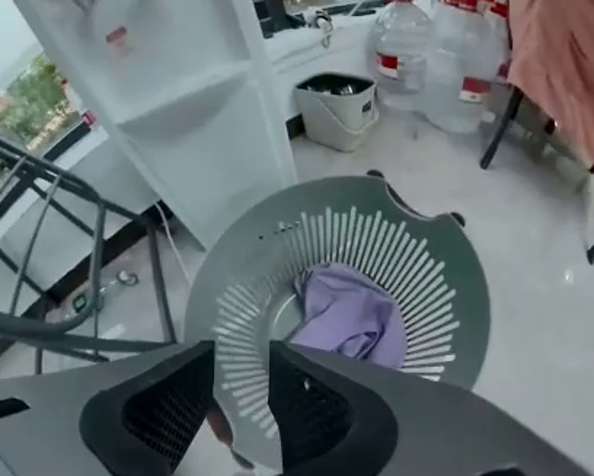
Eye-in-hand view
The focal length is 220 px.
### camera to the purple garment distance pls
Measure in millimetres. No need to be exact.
The distance from the camera to the purple garment comes out to 421 millimetres.

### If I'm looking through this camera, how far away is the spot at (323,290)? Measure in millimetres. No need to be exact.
The scene depth at the spot at (323,290) is 439 millimetres.

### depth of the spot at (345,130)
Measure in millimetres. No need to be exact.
Seen from the camera, the spot at (345,130) lies at a depth of 703 millimetres.

